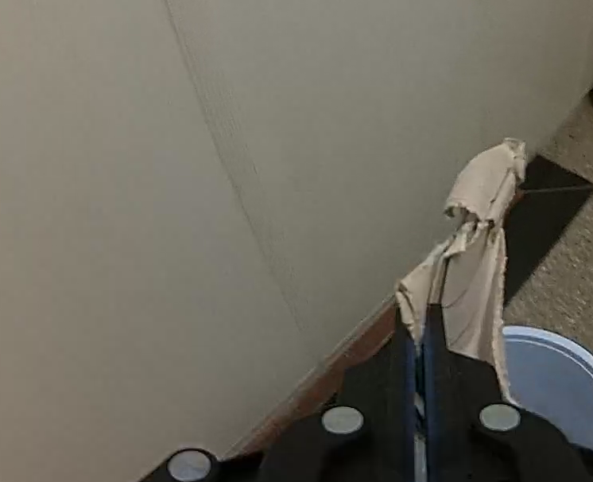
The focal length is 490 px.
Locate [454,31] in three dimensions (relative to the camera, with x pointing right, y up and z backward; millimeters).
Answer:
(171, 237, -494)

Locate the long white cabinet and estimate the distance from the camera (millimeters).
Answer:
(91, 144), 306 millimeters

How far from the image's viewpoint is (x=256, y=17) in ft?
1.092

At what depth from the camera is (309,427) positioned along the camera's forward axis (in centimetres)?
7.9

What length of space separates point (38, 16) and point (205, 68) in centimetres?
13.3

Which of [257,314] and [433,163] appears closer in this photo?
[257,314]

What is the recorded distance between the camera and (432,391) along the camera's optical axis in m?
0.088

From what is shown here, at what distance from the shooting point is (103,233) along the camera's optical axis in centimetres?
35.1

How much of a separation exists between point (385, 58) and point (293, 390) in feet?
1.612

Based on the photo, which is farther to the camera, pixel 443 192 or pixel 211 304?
pixel 443 192

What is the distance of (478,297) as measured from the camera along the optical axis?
0.125 meters

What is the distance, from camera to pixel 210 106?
354mm

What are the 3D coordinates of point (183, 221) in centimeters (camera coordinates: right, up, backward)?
(-9.5, 1.5, -39.9)

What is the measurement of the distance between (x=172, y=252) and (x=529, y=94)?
0.635 metres

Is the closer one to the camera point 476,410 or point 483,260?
point 476,410

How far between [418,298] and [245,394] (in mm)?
545

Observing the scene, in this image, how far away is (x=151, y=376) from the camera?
0.473 m

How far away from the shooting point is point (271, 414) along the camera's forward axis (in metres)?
0.708
